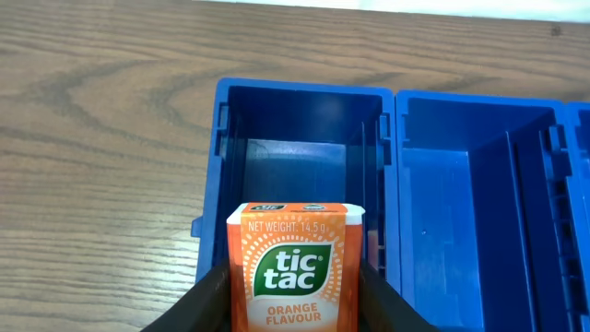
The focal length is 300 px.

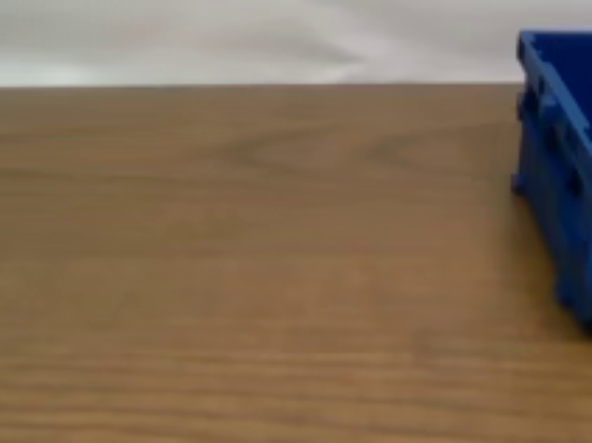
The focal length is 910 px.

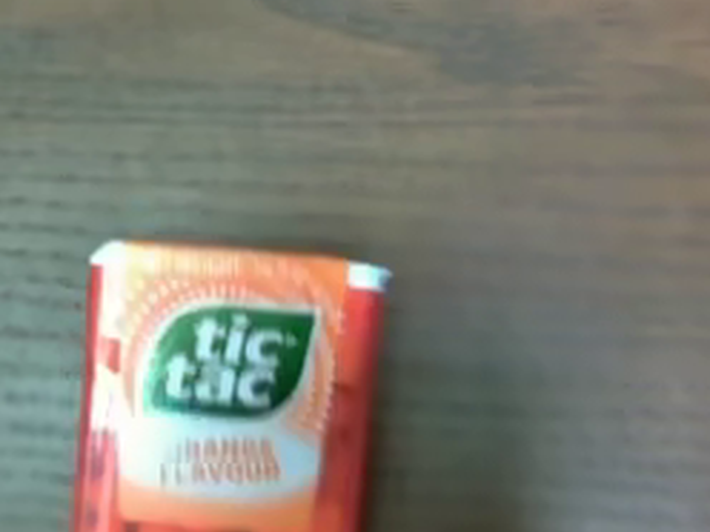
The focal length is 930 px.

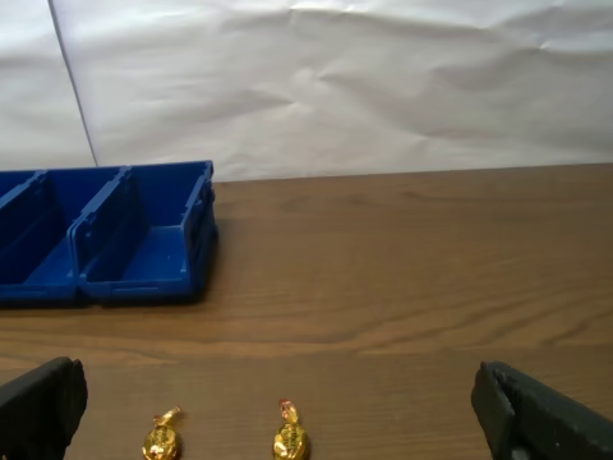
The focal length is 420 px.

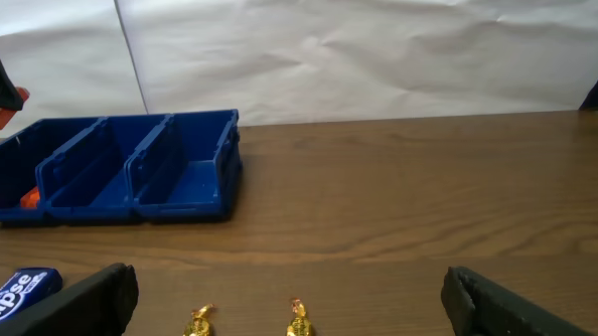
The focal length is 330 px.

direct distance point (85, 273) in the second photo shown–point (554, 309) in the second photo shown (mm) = 215
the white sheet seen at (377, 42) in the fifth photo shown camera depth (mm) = 544
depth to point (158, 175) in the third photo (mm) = 129
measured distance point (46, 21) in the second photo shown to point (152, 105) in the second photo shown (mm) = 88
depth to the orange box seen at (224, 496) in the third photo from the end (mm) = 107
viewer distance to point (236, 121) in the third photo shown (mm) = 131
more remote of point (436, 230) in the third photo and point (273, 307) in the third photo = point (436, 230) in the third photo
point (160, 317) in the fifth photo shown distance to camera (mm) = 279
